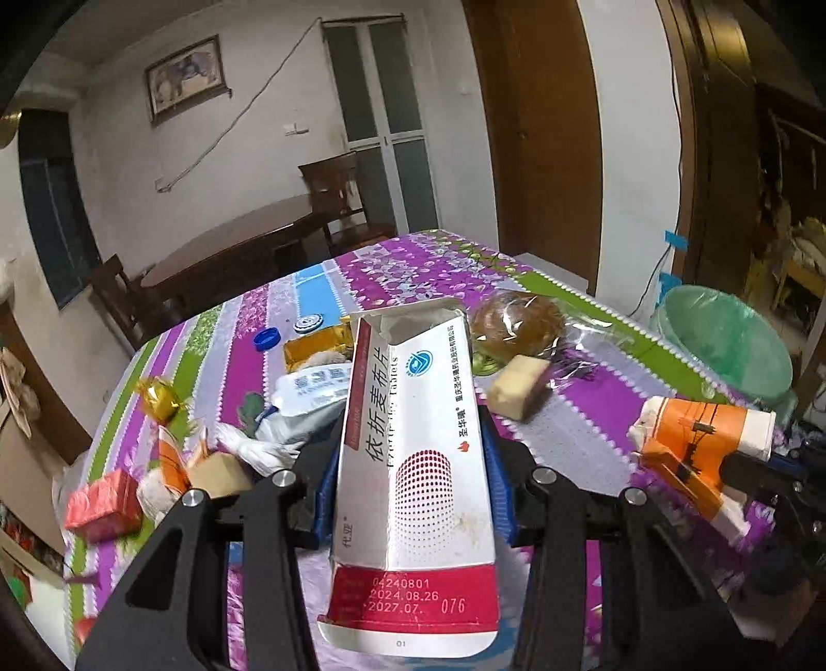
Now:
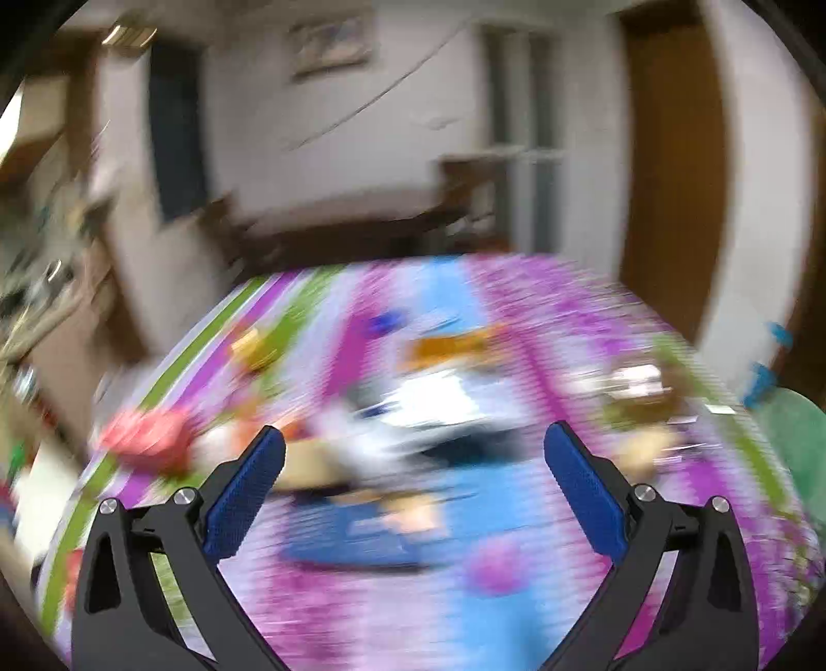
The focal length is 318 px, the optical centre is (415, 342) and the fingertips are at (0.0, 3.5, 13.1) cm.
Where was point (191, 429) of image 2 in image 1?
[132, 481]
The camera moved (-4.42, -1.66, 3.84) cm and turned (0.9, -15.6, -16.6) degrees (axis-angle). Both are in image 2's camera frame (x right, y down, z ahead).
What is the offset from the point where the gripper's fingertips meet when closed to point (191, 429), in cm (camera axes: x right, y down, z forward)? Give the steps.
In image 1: (132, 481)
Lens distortion: too large to triangulate
Depth by eye: about 24.7 cm
Right of the camera: about -22.0 cm
Down from the camera: about 8.5 cm
From the fingertips = (right, down, depth) - fingertips = (-22.0, 8.5, 24.7) - (0.0, 3.5, 13.1) = (-22.0, 5.0, 11.6) cm
Between the fingers? no
